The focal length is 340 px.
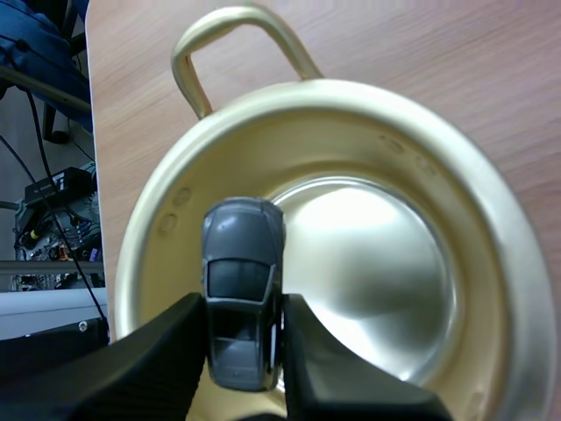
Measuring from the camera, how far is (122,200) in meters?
0.26

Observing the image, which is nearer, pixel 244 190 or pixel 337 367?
pixel 337 367

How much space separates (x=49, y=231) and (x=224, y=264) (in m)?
1.40

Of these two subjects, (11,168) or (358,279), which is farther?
(11,168)

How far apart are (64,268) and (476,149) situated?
814 mm

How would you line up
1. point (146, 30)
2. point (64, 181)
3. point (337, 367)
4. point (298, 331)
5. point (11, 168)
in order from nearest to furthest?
point (337, 367) → point (298, 331) → point (146, 30) → point (64, 181) → point (11, 168)

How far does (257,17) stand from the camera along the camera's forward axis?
0.402ft

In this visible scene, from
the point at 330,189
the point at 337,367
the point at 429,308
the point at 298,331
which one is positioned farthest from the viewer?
the point at 330,189

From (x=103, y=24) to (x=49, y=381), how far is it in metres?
0.34

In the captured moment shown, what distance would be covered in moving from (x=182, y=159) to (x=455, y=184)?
0.367 ft

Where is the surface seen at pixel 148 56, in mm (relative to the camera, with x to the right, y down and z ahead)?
(-108, -127, 271)

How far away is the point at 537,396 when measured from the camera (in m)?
0.09

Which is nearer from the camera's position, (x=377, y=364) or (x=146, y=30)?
(x=377, y=364)

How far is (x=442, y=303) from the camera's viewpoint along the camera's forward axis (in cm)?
15.4

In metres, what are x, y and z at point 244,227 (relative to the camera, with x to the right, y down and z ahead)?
(-0.012, 0.004, 0.102)

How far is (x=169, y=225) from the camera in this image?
17.1 cm

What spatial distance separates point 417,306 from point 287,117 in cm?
10.5

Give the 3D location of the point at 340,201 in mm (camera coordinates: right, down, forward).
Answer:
(31, -7, 183)

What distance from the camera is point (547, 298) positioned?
86 millimetres

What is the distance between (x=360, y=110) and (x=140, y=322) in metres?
0.14

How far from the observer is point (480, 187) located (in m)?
0.10

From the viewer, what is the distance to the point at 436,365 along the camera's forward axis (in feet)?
0.49

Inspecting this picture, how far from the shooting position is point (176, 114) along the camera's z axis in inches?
9.81
